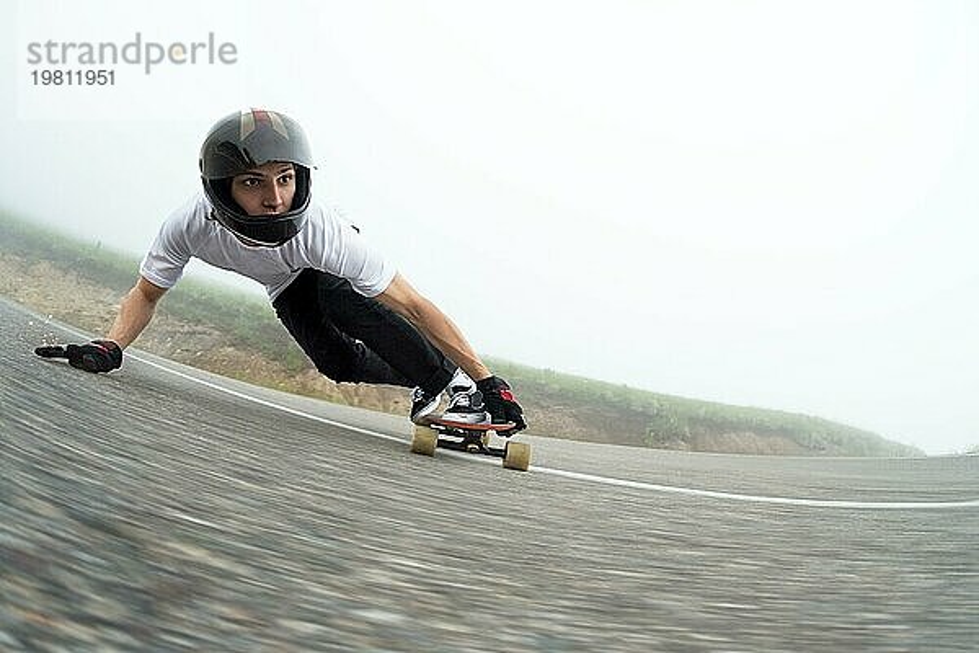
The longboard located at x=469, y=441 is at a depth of 2.55 metres.
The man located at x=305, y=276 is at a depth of 2.72 metres.
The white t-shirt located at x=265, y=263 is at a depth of 2.58 metres.
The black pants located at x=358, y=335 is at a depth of 2.73 metres.
